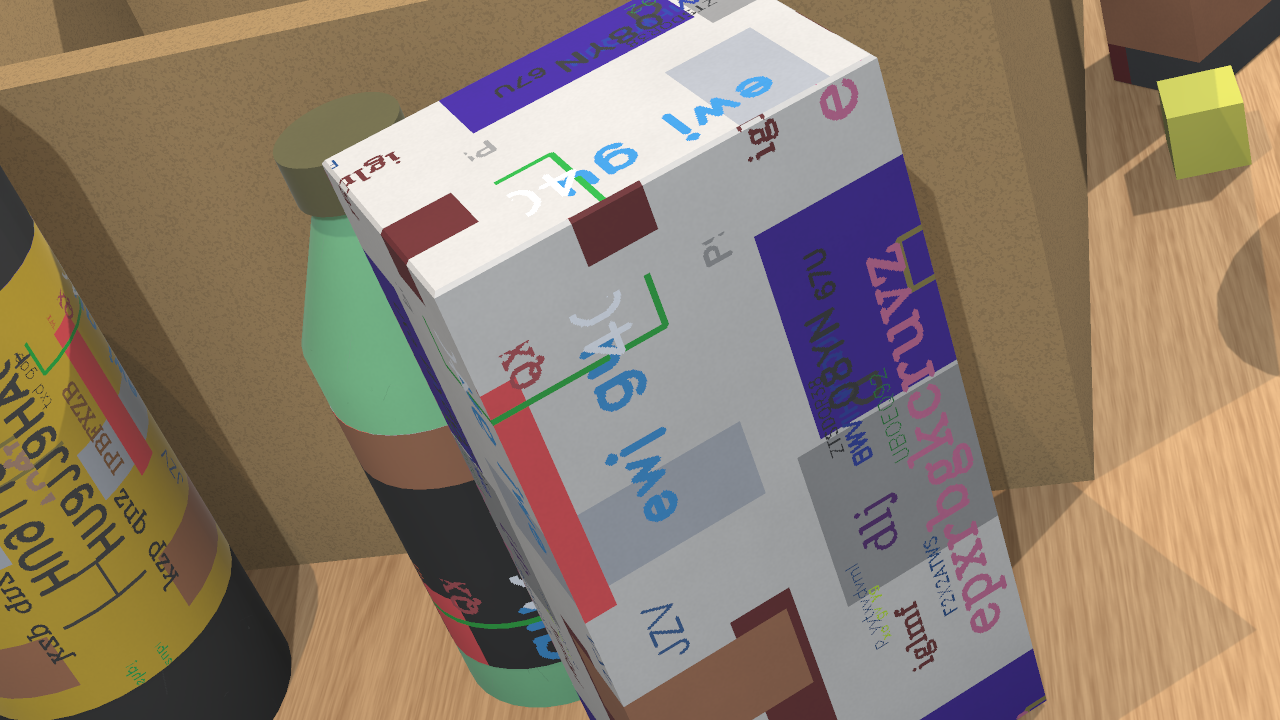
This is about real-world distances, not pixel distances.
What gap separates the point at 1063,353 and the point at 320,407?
20.1 cm

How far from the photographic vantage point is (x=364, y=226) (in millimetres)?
355

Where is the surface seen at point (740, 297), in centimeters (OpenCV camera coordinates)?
(1.8, -1.1, 34.3)

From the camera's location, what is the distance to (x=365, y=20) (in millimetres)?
433

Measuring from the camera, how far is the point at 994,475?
0.490 meters

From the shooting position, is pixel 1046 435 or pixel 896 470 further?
pixel 1046 435

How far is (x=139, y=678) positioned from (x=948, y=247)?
0.230 meters

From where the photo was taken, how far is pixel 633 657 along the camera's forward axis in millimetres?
370

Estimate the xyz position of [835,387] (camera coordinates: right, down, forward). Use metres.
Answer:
(0.038, 0.005, 0.362)

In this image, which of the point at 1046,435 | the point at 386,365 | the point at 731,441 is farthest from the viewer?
the point at 1046,435

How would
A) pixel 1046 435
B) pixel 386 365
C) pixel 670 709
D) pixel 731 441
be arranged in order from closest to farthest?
pixel 731 441 < pixel 670 709 < pixel 386 365 < pixel 1046 435

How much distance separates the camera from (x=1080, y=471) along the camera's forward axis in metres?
0.484

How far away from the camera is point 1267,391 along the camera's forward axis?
1.611 ft

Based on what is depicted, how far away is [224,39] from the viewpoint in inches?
17.53

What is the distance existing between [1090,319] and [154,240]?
26.2 centimetres

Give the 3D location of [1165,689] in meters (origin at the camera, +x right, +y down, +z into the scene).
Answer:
(0.120, 0.075, 0.426)

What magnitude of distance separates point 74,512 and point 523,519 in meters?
0.140

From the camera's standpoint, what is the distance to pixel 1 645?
18.05 inches

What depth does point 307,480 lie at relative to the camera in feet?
1.757

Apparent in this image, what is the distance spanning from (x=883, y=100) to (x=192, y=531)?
23.5cm

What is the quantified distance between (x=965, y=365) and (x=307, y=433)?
7.27 inches
